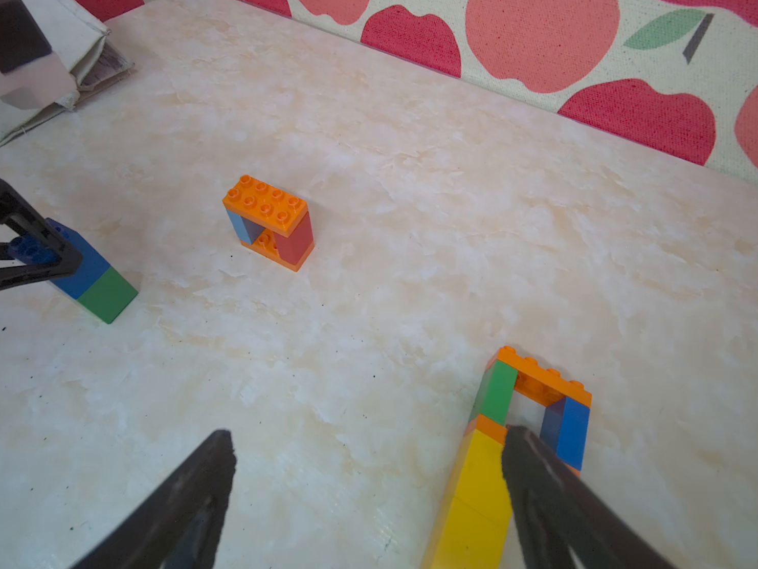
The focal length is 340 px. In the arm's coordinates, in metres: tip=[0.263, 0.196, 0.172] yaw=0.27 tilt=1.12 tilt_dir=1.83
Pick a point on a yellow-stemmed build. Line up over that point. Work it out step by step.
Yellow-stemmed build: pixel (477, 489)
Spot straight below the gripper: (360, 499)
Error right in the image: about 0.070 m
Error up in the image: about 0.002 m
Image right, in the arm's axes = (cos(yaw), sin(yaw)) = (cos(0.27), sin(0.27)) = (0.964, 0.267)
Image up, in the arm's axes = (-sin(yaw), cos(yaw)) = (-0.267, 0.964)
Move = error right * image right + error up * image up = 0.070 * (0.964, 0.267) + 0.002 * (-0.267, 0.964) = (0.067, 0.021) m
Goal = tip + move = (0.263, 0.196) + (0.067, 0.021) = (0.330, 0.217) m
Length of the move = sqrt(0.067^2 + 0.021^2) = 0.070 m
Lined up before moving (within 0.02 m)? 0.070 >= 0.02, so no
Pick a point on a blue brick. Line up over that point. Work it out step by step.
Blue brick: pixel (85, 266)
Spot straight below the gripper: (360, 499)
Error right in the image: about -0.197 m
Error up in the image: about 0.121 m
Image right, in the arm's axes = (cos(yaw), sin(yaw)) = (cos(0.27), sin(0.27)) = (0.964, 0.267)
Image up, in the arm's axes = (-sin(yaw), cos(yaw)) = (-0.267, 0.964)
Move = error right * image right + error up * image up = -0.197 * (0.964, 0.267) + 0.121 * (-0.267, 0.964) = (-0.222, 0.064) m
Goal = tip + move = (0.263, 0.196) + (-0.222, 0.064) = (0.041, 0.260) m
Length of the move = sqrt((-0.222)^2 + 0.064^2) = 0.231 m
Lined up before moving (within 0.02 m)? 0.231 >= 0.02, so no
